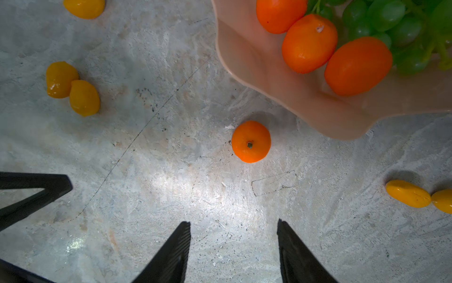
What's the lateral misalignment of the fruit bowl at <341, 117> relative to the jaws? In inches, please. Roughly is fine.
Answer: Right: 3 in
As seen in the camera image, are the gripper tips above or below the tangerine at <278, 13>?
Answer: Below
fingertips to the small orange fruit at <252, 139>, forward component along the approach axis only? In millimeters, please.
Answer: About 80 mm
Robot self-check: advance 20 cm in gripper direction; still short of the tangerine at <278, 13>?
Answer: No
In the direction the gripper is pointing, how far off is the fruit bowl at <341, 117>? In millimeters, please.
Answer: About 58 mm
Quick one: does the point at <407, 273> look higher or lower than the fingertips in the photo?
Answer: Lower
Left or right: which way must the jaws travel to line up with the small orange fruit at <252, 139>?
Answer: Right
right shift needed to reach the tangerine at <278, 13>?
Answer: Yes
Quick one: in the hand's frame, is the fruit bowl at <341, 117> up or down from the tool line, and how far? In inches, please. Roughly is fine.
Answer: Up: 2 in
